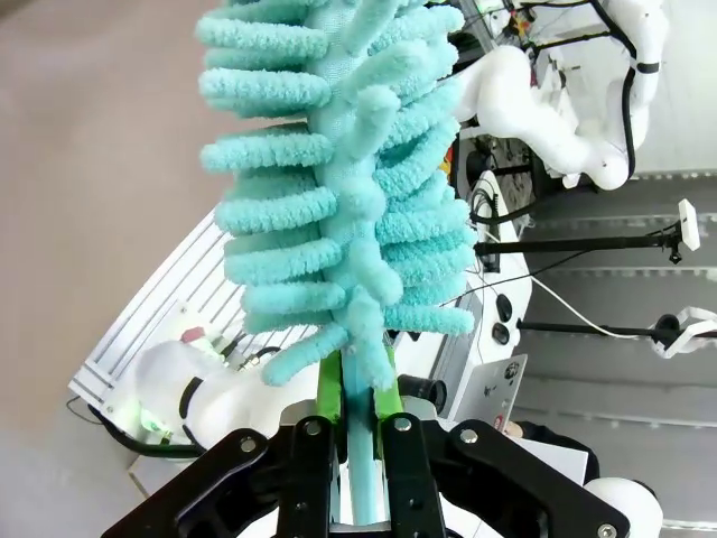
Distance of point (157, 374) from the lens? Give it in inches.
Around 21.7 inches.
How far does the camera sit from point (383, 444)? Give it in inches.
Roughly 3.9 inches.
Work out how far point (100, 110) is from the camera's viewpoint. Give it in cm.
Around 40.7 centimetres.
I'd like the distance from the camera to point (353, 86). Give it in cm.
That's 9.1 centimetres.
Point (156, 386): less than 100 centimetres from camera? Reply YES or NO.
YES.
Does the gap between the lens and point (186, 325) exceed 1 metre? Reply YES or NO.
NO.
